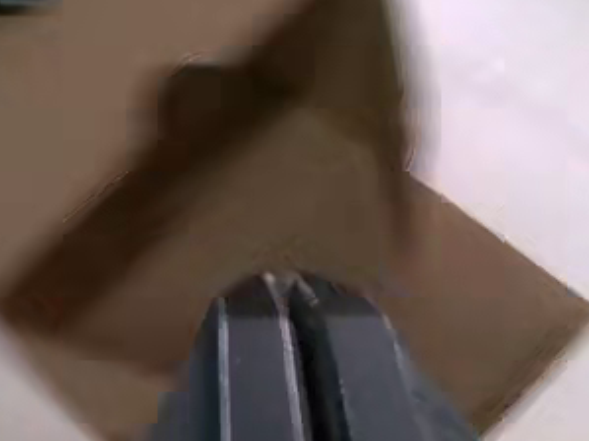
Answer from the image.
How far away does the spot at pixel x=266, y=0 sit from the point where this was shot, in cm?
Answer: Roughly 14.7 cm
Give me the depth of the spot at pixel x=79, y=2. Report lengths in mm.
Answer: Roughly 155 mm
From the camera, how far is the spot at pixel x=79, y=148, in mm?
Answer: Roughly 142 mm
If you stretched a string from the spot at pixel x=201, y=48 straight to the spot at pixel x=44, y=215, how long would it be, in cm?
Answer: Roughly 4.3 cm
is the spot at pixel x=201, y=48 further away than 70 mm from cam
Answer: Yep
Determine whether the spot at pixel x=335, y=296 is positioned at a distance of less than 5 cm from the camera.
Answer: Nope
